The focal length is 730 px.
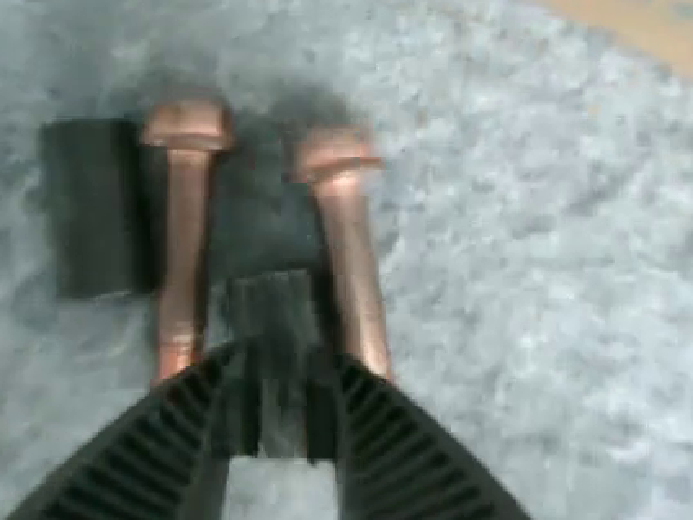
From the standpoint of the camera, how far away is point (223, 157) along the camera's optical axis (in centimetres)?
14.1

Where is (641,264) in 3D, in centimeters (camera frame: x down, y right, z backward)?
(0.1, 5.5, -13.9)

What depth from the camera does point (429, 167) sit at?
5.52 inches

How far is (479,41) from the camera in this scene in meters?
0.138

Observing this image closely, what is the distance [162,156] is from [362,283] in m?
0.048

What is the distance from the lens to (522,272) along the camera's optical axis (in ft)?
0.462

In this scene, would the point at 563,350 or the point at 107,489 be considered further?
the point at 563,350

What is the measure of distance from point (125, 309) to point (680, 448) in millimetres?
109

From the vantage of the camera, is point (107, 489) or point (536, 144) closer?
point (107, 489)

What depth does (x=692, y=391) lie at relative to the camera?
14.0 centimetres

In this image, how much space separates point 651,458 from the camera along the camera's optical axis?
0.142 metres

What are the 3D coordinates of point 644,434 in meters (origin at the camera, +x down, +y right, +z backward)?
(0.032, 0.056, -0.141)

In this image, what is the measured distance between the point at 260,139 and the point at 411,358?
0.051 meters

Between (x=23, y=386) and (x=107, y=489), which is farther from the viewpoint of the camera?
(x=23, y=386)

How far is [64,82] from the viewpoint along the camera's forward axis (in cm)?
14.4

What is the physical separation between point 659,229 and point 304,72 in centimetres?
7.3

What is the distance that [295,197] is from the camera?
0.143m

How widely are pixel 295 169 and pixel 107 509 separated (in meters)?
0.065

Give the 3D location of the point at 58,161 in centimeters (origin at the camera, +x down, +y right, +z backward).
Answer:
(-1.8, -5.3, -13.3)

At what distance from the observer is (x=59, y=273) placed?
13.5 cm

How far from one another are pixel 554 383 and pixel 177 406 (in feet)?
0.241
